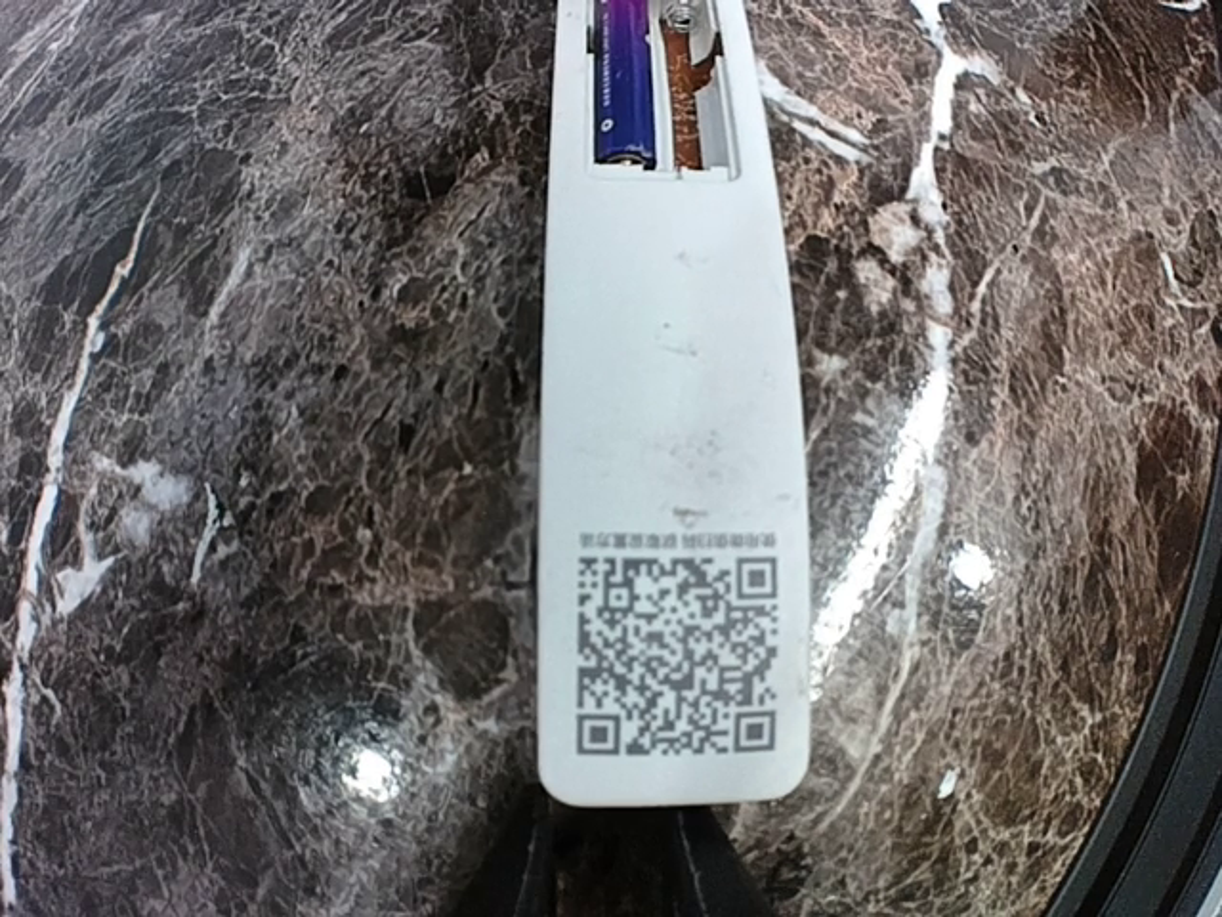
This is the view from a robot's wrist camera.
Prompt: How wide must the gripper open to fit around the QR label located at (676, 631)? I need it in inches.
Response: 1

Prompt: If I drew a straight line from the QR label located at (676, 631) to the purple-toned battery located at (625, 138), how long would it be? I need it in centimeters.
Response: 7

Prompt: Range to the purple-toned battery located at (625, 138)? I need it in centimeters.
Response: 9

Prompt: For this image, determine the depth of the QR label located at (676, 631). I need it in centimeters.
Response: 8

